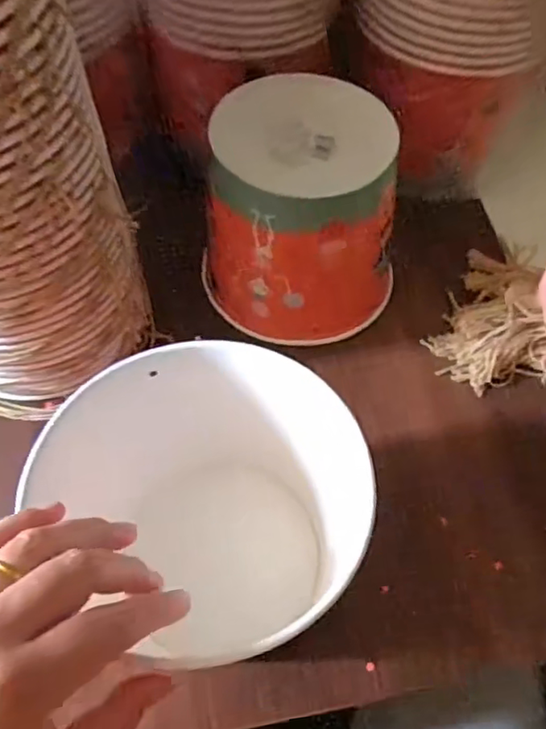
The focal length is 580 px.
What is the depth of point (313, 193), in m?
0.37
